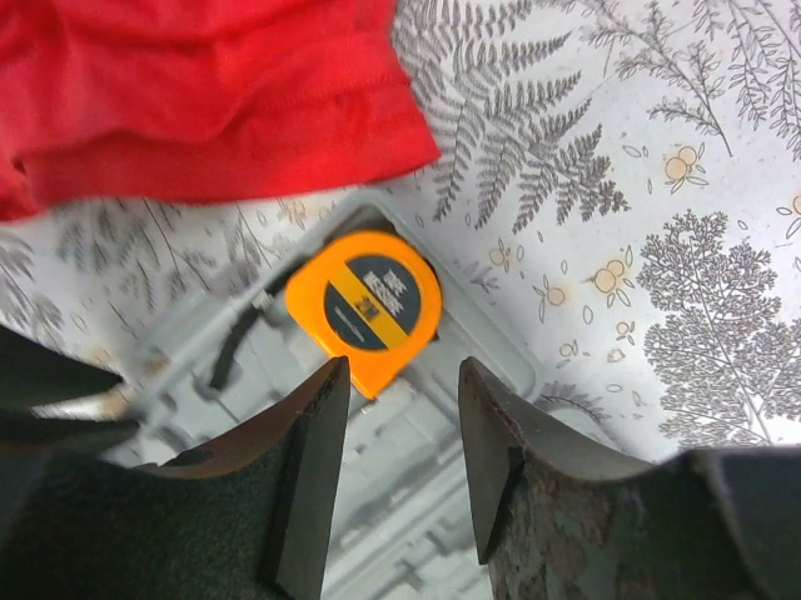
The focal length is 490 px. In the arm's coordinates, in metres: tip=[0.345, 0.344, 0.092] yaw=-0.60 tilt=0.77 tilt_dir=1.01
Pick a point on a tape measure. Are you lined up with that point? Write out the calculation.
Tape measure: pixel (366, 296)
Where the gripper would land if lowered vertically: (408, 339)
Offset right in the picture ~ -0.017 m
Offset up in the picture ~ 0.018 m
Picture right, in the arm's axes = (cos(yaw), sin(yaw)) = (cos(-0.60), sin(-0.60)) = (0.825, -0.565)
Picture up, in the arm's axes = (-sin(yaw), cos(yaw)) = (0.565, 0.825)
Move = offset right * picture right + offset up * picture up = -0.017 * (0.825, -0.565) + 0.018 * (0.565, 0.825) = (-0.004, 0.024) m
Goal = tip + move = (0.345, 0.344) + (-0.004, 0.024) = (0.341, 0.368) m
Distance to move = sqrt((-0.004)**2 + 0.024**2) = 0.024 m
Lined up (within 0.02 m)? 0.024 >= 0.02, so no
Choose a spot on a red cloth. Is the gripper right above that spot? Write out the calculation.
Red cloth: pixel (182, 100)
Where the gripper would land if lowered vertically: (408, 339)
Offset right in the picture ~ -0.096 m
Offset up in the picture ~ 0.100 m
Picture right, in the arm's axes = (cos(yaw), sin(yaw)) = (cos(-0.60), sin(-0.60)) = (0.825, -0.565)
Picture up, in the arm's axes = (-sin(yaw), cos(yaw)) = (0.565, 0.825)
Move = offset right * picture right + offset up * picture up = -0.096 * (0.825, -0.565) + 0.100 * (0.565, 0.825) = (-0.023, 0.137) m
Goal = tip + move = (0.345, 0.344) + (-0.023, 0.137) = (0.322, 0.481) m
Distance to move = sqrt((-0.023)**2 + 0.137**2) = 0.139 m
Lined up (within 0.02 m)? 0.139 >= 0.02, so no
